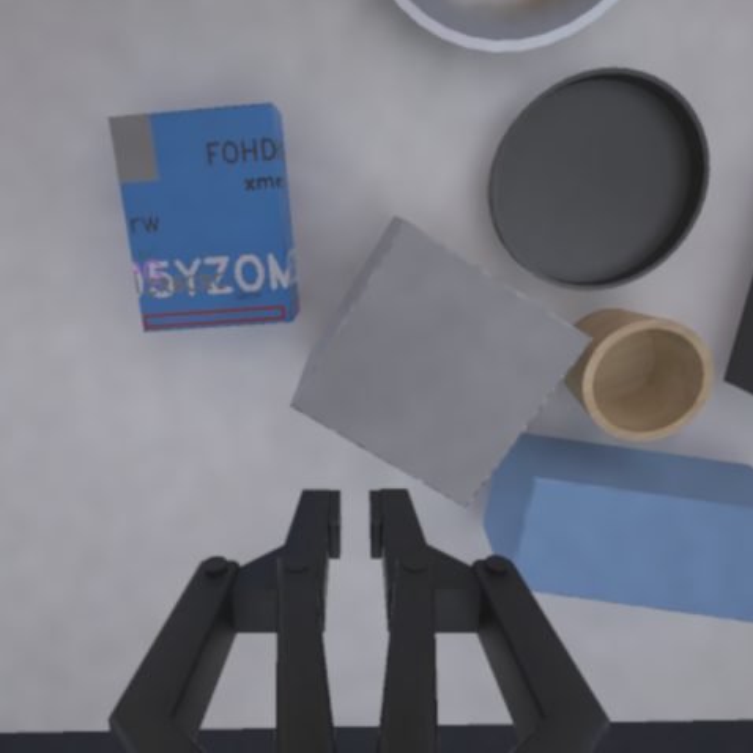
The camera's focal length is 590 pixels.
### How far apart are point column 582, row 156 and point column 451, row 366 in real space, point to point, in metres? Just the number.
0.095

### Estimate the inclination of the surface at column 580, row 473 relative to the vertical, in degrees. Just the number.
0

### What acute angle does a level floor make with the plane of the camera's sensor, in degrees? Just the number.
16

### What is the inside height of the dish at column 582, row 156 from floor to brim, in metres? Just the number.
0.008

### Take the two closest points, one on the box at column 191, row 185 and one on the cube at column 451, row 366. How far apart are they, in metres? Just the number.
0.011

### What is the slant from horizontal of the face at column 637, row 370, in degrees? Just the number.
0

